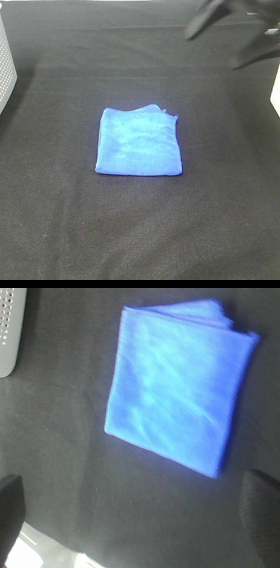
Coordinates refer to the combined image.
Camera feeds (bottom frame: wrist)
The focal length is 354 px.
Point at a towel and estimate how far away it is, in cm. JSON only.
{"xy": [180, 384], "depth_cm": 36.6}
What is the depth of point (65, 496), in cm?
48.4
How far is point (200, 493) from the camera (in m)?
0.367
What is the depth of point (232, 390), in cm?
33.7
